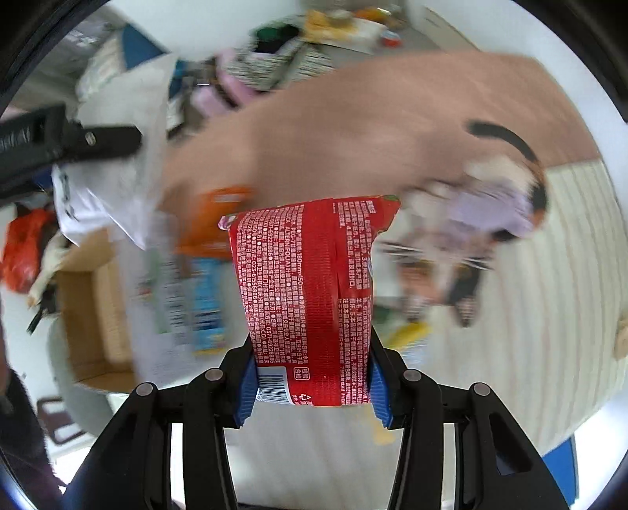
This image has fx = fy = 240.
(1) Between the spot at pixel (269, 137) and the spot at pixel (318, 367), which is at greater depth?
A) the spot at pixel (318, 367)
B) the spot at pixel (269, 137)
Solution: B
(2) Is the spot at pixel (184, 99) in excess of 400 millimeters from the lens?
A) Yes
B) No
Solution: A
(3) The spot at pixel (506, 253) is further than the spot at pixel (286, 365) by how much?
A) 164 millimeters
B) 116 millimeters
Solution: B
